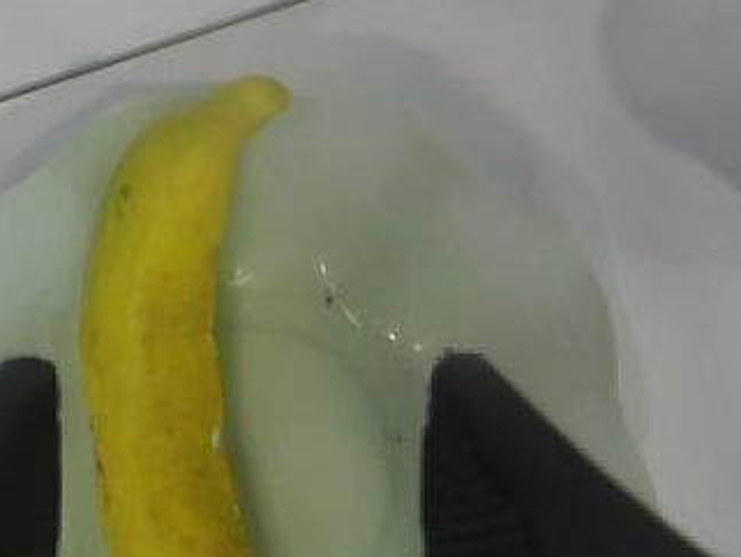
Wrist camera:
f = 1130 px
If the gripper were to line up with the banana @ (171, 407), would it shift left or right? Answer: left
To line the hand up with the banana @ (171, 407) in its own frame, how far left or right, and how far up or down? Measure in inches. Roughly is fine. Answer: left by 1 inch, down by 5 inches
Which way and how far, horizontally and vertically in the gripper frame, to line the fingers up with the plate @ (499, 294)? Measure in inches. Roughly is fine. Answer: right by 3 inches and down by 4 inches
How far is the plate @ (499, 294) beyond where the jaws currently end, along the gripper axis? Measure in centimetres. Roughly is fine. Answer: 20 centimetres
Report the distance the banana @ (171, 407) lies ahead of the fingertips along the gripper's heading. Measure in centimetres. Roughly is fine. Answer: 17 centimetres
